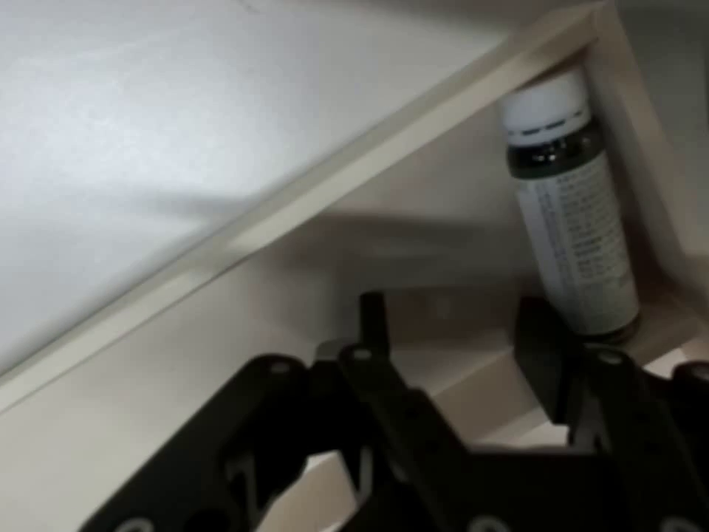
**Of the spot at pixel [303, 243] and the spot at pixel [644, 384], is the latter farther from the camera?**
No

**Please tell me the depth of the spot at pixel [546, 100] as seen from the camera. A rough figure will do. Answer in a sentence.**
The picture puts the spot at pixel [546, 100] at a depth of 13 cm.

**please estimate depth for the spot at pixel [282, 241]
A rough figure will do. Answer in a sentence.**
From the look of it, the spot at pixel [282, 241] is 16 cm from the camera.

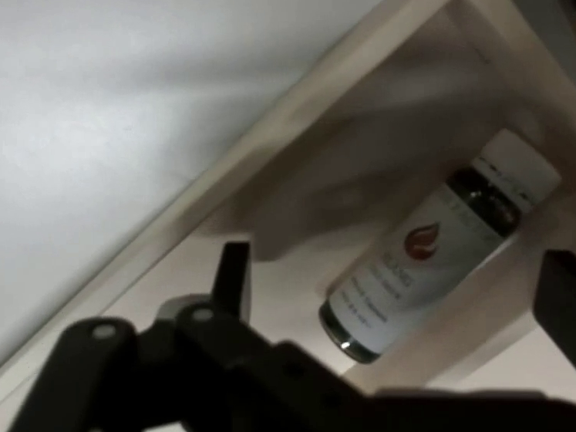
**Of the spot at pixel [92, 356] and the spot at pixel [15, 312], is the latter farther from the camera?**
Yes

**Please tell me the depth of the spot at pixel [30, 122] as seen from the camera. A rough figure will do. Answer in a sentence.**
The picture puts the spot at pixel [30, 122] at a depth of 16 cm.

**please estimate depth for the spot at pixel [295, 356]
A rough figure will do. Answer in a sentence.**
From the look of it, the spot at pixel [295, 356] is 10 cm from the camera.

